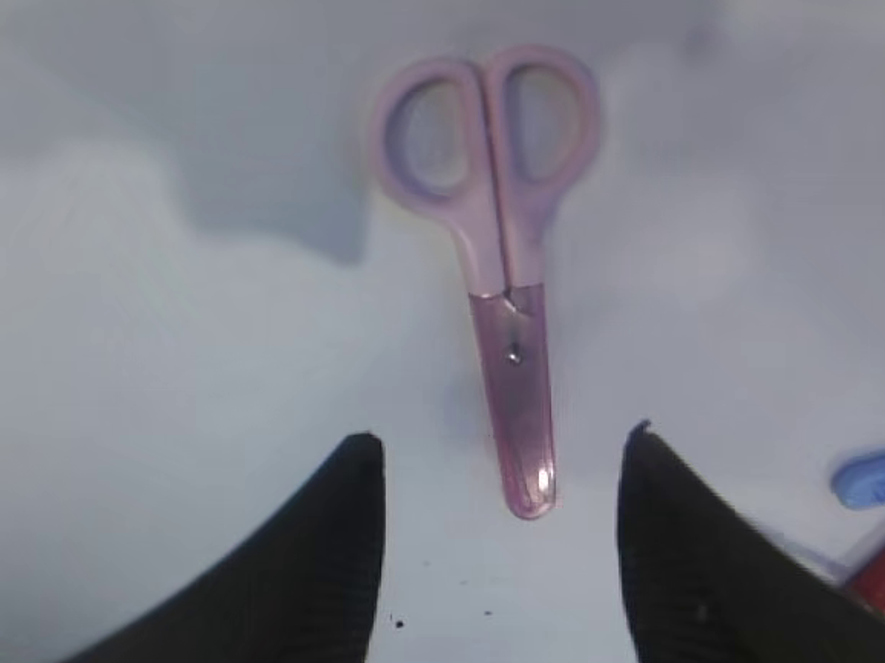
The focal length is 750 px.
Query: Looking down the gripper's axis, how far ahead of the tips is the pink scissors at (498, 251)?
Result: It's 68 mm.
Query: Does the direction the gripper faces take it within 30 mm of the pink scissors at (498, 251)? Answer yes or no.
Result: Yes
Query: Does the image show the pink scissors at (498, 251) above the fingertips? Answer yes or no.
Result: Yes.
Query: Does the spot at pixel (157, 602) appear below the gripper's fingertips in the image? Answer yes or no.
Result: Yes.
